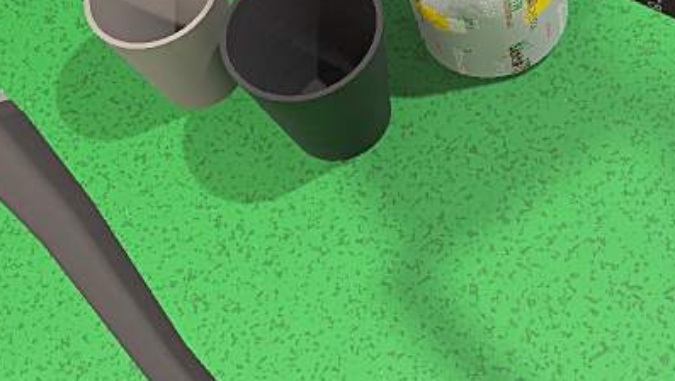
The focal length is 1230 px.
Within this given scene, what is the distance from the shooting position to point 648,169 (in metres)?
0.61

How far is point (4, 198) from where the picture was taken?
1.029ft

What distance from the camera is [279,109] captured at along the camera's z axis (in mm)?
588

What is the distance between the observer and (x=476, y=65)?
64.0 centimetres

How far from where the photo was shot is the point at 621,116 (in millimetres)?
628

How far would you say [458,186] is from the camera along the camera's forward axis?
63.2 centimetres

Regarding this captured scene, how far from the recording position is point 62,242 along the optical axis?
12.27 inches

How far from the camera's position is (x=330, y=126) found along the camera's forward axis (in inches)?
23.89

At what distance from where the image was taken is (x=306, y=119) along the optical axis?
0.60 m
